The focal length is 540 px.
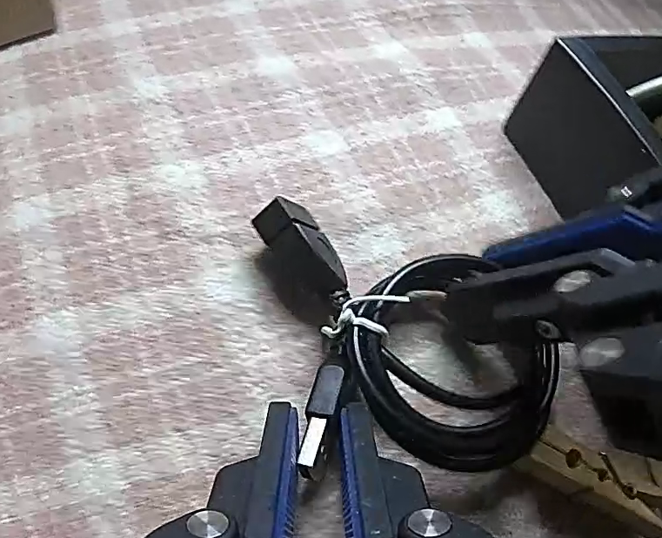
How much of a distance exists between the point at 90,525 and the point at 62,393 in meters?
0.035

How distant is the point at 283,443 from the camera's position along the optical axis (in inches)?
4.00

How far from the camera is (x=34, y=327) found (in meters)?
0.130

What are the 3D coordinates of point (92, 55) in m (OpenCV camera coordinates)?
(-0.091, -0.083, 0.179)

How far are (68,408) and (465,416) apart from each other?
106mm

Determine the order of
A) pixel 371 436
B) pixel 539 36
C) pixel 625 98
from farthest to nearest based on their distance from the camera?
1. pixel 539 36
2. pixel 625 98
3. pixel 371 436

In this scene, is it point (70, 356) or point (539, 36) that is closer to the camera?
point (70, 356)

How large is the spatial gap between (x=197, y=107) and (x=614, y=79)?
0.141 m

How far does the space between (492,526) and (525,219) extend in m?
0.103

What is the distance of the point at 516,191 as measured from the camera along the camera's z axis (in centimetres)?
18.3

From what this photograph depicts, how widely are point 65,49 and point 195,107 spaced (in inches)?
2.57

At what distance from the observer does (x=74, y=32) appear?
7.23 inches

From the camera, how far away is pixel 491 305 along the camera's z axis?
12.7 centimetres

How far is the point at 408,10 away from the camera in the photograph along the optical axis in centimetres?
22.3

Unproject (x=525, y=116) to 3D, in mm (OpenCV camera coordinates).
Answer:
(72, -56, 182)

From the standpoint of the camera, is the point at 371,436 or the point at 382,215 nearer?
the point at 371,436

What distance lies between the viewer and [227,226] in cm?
15.6

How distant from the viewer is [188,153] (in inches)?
6.50

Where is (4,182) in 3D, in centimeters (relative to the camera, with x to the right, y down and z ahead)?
(-10.5, -2.9, 14.8)

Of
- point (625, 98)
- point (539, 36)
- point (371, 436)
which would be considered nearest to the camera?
point (371, 436)

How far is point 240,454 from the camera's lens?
12.7cm

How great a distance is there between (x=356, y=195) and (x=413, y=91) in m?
0.058

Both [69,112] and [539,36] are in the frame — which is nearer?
[69,112]
